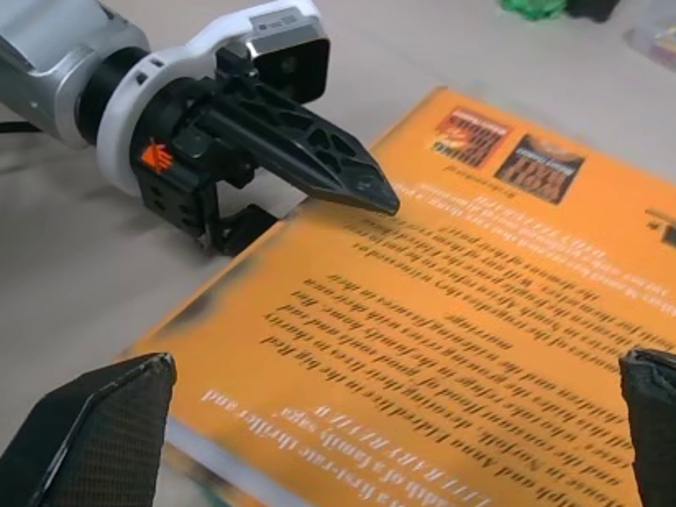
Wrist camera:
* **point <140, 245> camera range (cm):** 31.2
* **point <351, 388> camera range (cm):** 20.7
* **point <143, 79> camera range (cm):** 26.5
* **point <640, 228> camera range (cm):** 29.0
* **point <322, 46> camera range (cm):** 31.2
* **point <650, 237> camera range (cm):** 28.5
